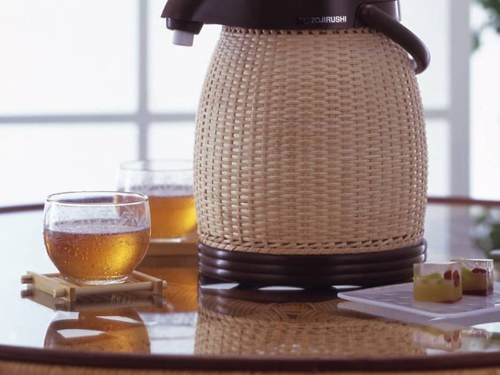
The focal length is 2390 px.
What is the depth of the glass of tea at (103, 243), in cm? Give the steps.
Edges: (43, 237), (150, 237)
Real size ≈ 8.6 cm
Size in the image = 150 - 43 = 107 px
Depth = focal length · real size / size in the image = 2390 · 8.6 / 107 = 192.1 cm
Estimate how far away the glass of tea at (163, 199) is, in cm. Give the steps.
Edges: (157, 159), (156, 239)
Real size ≈ 7.2 cm
Size in the image = √((157 - 156)² + (239 - 159)²) = 80 px
Depth = focal length · real size / size in the image = 2390 · 7.2 / 80 = 215.1 cm
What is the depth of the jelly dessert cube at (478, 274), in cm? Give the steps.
Edges: (476, 258), (476, 295)
Real size ≈ 2.9 cm
Size in the image = 295 - 258 = 37 px
Depth = focal length · real size / size in the image = 2390 · 2.9 / 37 = 187.3 cm
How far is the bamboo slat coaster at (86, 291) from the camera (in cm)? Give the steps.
Edges: (22, 285), (166, 284)
Real size ≈ 11.5 cm
Size in the image = √((166 - 22)² + (285 - 284)²) = 144 px
Depth = focal length · real size / size in the image = 2390 · 11.5 / 144 = 190.9 cm
